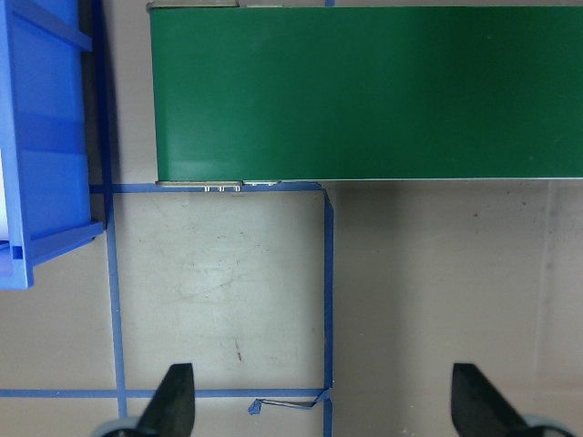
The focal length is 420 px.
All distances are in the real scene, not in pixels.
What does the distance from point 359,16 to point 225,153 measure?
0.169m

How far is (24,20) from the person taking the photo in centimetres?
33.4

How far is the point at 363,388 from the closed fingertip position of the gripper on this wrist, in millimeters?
364

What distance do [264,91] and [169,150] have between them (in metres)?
0.102

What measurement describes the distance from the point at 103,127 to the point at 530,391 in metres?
0.566

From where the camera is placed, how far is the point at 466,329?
481 mm

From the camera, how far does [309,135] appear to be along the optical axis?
0.385m

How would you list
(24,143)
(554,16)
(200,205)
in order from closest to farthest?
(24,143) < (554,16) < (200,205)

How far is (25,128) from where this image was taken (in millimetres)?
344

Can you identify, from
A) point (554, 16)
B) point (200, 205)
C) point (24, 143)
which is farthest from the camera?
point (200, 205)

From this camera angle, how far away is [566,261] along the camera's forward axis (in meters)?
0.470

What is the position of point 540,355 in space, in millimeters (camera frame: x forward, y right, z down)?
(485, 284, 156)

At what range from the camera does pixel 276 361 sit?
1.595 feet

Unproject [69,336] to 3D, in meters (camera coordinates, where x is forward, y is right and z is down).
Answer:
(0.483, -0.257, 0.133)

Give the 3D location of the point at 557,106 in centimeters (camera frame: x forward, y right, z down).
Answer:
(38.1, 23.8, -10.3)

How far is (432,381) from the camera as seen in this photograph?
48.9cm

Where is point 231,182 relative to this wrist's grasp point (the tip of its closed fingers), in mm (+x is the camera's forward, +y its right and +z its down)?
(230, -70, -92)

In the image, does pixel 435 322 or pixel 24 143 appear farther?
pixel 435 322

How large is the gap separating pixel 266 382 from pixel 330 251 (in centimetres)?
17.1

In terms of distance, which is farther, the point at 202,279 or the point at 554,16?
the point at 202,279

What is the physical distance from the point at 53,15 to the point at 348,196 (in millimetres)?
324

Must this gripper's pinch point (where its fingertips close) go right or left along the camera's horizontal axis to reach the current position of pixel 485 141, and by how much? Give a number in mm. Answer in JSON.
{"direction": "right", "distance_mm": 162}

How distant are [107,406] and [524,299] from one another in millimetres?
495

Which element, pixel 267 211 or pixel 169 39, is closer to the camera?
pixel 169 39

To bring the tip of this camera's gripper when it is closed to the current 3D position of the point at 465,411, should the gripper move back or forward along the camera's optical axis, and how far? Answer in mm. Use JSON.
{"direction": "back", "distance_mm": 26}

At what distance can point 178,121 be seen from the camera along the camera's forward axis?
384 millimetres

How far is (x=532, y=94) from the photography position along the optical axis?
0.380m
